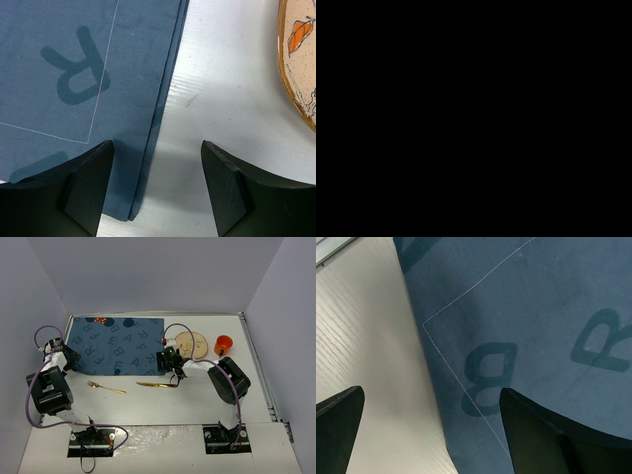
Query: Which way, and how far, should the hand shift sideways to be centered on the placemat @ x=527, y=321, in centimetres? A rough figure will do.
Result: The left/right gap between the gripper fingers and the placemat @ x=527, y=321 measures 7cm to the right.
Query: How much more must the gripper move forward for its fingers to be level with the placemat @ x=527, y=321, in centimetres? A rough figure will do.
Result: Looking down the gripper's axis, the fingertips are behind the placemat @ x=527, y=321 by 5cm.
